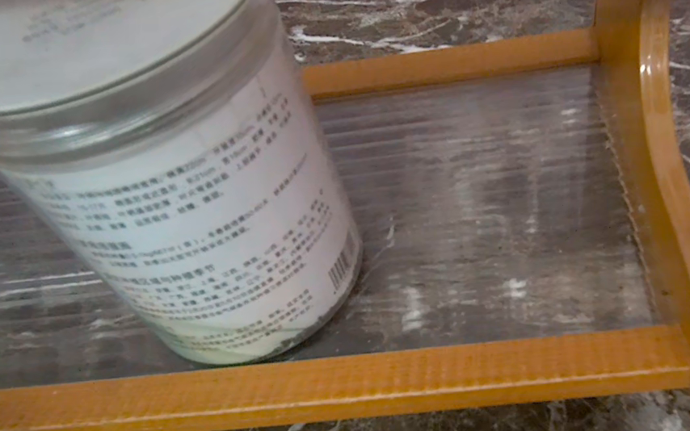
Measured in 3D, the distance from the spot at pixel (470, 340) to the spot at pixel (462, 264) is 3.6 centimeters.
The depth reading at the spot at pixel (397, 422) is 19.1 centimeters.
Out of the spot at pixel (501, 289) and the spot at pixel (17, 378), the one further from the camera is the spot at pixel (17, 378).
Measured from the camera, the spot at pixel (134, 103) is 14.4 centimeters away.
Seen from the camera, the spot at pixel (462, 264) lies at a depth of 22.6 centimeters.
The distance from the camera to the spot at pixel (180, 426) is 19.1 centimeters.
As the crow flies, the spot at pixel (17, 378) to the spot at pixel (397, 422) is 16.3 centimeters.
